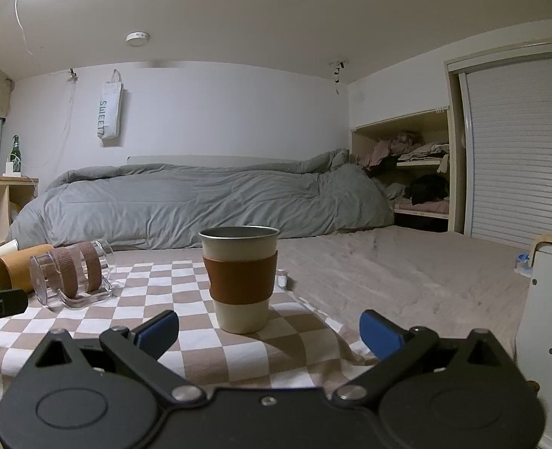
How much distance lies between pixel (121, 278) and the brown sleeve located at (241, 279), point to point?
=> Roughly 29.1 centimetres.
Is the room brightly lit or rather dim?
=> Rather dim, soft indoor light
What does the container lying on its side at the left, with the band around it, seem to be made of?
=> Clear plastic or glass
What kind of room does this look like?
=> It looks like a bedroom, with a large bed and grey bedding.
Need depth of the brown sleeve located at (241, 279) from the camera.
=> That's 26.1 centimetres.
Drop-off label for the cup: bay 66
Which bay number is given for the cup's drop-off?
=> Bay 66
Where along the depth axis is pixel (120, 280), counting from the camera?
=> Somewhere near 41.8 centimetres.
